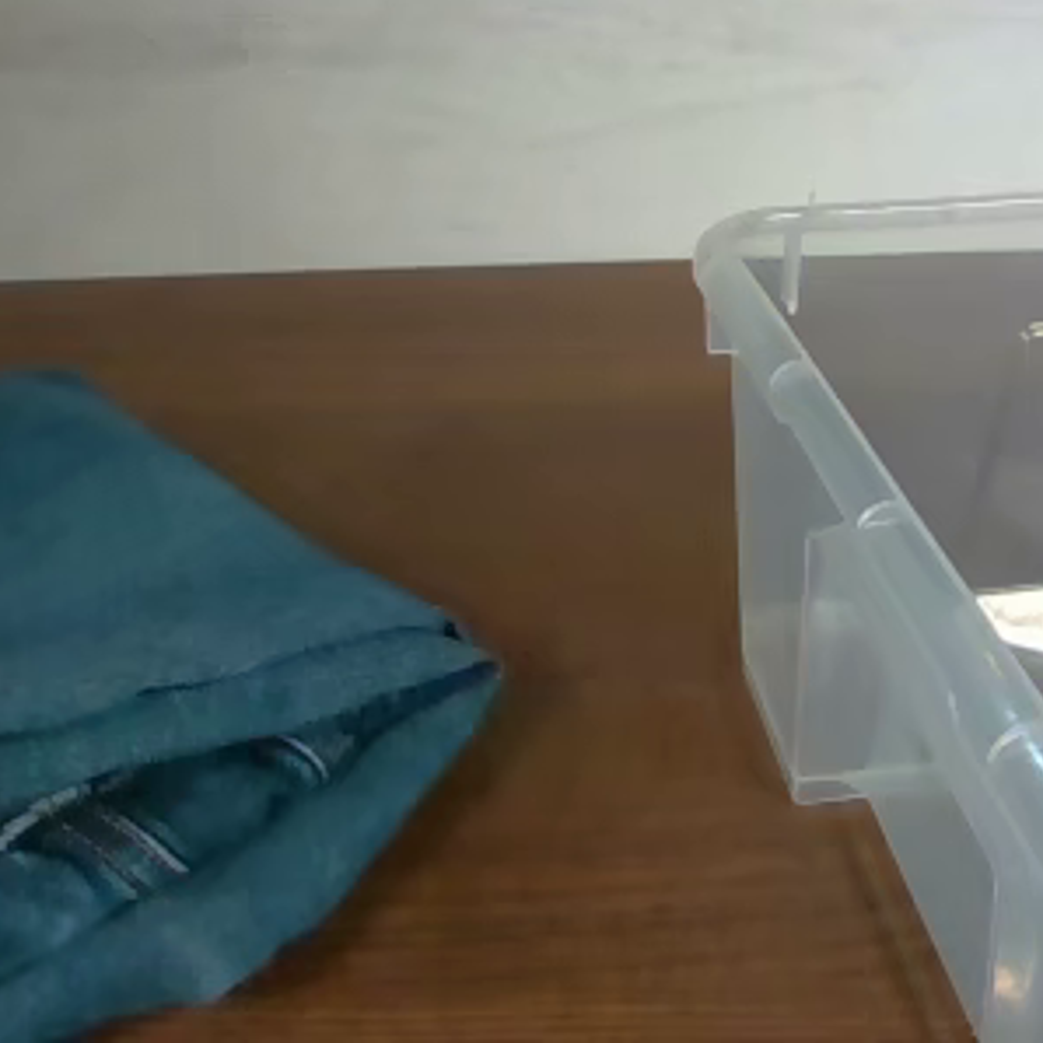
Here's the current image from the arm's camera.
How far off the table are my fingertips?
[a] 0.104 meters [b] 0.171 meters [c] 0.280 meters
b

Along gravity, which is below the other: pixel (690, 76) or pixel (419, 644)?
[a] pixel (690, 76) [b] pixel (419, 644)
b

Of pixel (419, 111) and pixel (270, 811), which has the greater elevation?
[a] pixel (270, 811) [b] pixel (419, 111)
b

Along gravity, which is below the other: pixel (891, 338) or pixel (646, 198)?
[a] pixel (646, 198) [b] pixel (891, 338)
a

